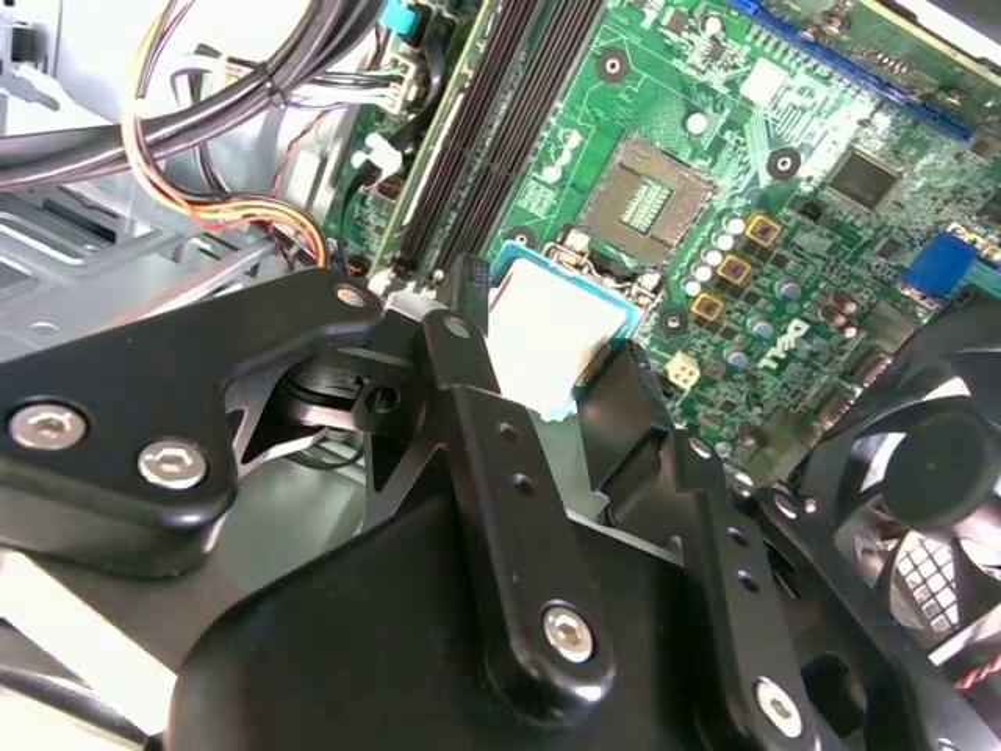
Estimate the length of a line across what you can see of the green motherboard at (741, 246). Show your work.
Physical span ≈ 14.2 cm
Edge pixels: (666, 392), (835, 66)
Span in the image = √((835 − 666)² + (392 − 66)²) = 367 px
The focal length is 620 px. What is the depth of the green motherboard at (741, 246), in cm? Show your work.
Depth = focal length × physical span / span in the image = 620 × 14.2 / 367 = 24.0 cm
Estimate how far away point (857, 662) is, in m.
0.095
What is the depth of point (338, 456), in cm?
33.4
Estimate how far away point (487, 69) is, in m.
0.231
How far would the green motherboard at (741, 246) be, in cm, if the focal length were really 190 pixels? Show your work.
Depth = focal length × physical span / span in the image = 190 × 14.2 / 367 = 7.4 cm
